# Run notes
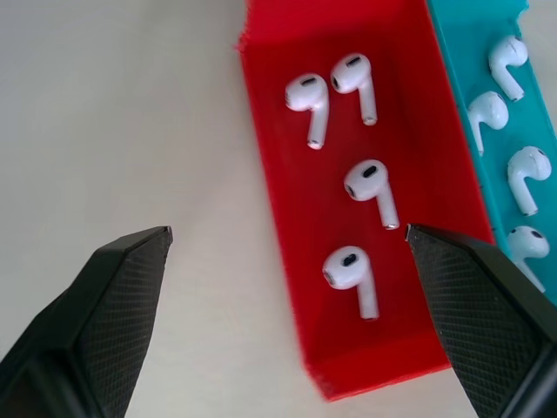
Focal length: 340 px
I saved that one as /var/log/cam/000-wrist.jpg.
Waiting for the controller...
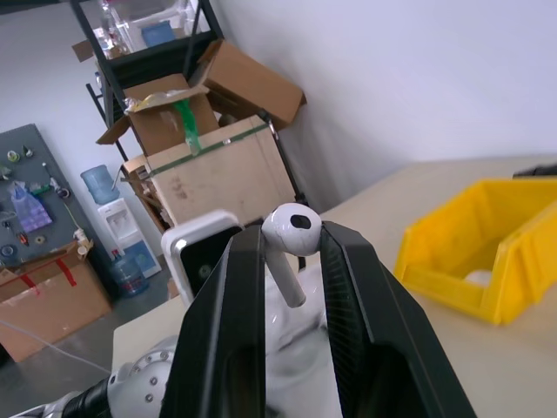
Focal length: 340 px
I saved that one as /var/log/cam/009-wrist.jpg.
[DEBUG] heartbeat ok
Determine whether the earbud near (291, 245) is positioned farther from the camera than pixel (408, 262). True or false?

False.

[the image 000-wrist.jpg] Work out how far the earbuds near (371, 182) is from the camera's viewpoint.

17.2 cm.

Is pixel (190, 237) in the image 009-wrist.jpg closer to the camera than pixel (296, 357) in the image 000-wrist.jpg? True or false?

False.

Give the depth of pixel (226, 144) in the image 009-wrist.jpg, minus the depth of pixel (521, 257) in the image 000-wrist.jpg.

92.5 cm.

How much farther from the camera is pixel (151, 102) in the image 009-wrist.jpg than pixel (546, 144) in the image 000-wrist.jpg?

83.1 cm.

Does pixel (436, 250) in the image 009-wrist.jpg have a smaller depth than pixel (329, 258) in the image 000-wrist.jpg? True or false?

False.

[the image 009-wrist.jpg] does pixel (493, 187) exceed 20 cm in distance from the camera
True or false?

True.

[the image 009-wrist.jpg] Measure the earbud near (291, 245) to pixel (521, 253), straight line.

30.5 cm.

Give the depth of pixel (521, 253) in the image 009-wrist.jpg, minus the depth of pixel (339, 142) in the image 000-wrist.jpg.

12.5 cm.

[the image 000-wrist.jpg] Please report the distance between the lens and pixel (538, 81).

20.6 cm.

